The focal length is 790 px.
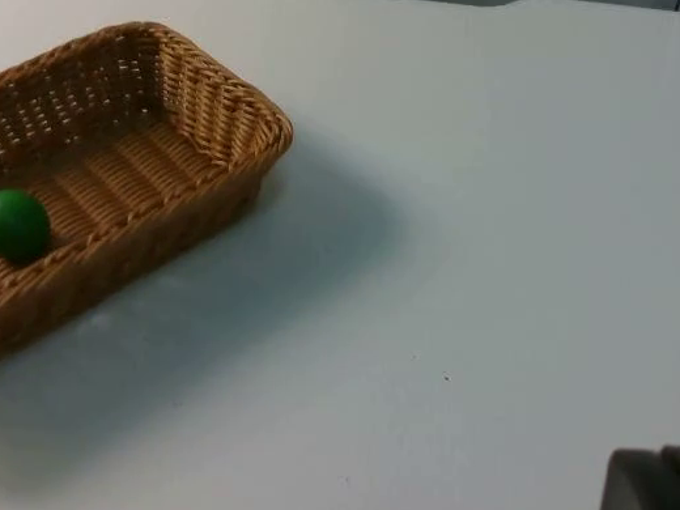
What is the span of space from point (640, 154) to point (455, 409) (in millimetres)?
266

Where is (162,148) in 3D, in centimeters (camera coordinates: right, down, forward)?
(-12.8, -7.7, 58.6)

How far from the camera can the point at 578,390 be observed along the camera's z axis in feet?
1.44

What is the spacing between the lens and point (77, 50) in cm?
58.4

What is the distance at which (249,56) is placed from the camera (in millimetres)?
678

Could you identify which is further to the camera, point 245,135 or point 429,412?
point 245,135

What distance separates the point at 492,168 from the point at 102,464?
1.085 feet

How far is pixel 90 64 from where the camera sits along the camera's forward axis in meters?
0.59

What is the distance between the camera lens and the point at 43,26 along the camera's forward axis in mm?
711

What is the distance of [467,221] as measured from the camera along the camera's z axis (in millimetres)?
536

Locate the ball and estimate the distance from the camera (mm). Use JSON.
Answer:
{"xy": [12, 224], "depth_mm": 490}

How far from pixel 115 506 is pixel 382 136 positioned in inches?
12.96

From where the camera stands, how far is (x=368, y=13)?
0.72 metres

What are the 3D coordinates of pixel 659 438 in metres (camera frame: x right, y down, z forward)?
(0.169, 0.097, 0.417)

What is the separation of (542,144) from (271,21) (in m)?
0.27

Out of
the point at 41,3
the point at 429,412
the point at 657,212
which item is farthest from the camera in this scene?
the point at 41,3

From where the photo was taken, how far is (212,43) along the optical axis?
0.69m

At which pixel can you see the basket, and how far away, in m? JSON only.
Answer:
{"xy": [221, 77], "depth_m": 0.551}

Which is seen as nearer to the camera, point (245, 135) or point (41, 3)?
point (245, 135)
